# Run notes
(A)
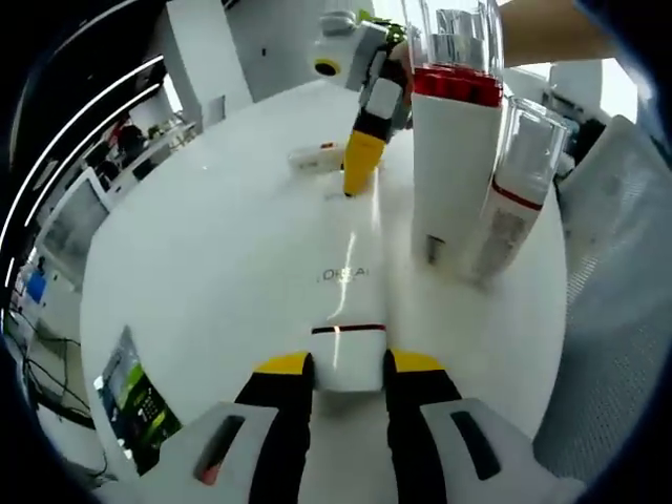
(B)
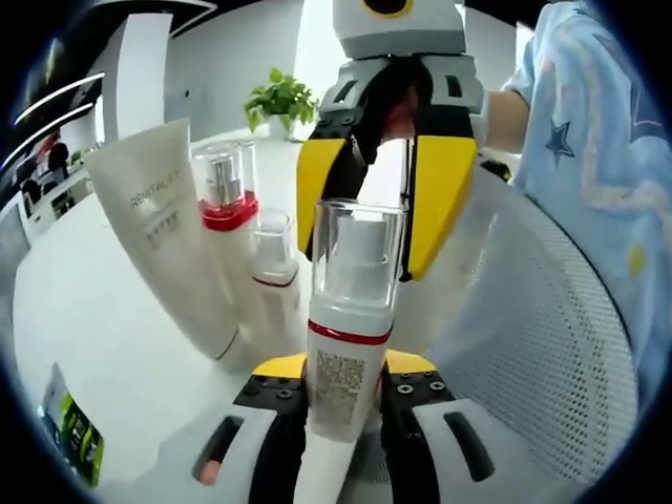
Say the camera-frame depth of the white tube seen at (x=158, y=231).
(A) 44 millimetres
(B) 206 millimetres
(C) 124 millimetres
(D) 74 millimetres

D

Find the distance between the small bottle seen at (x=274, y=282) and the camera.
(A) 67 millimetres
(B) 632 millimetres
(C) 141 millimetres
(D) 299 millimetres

C

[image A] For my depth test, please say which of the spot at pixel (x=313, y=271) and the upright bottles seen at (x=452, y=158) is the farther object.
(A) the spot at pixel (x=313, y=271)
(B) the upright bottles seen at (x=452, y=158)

A

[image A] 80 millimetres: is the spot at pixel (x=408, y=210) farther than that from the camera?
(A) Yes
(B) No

A

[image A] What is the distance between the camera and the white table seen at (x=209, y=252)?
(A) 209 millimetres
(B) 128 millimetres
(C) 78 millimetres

A

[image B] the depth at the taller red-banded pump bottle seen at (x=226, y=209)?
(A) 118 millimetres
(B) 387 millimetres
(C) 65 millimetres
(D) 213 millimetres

A

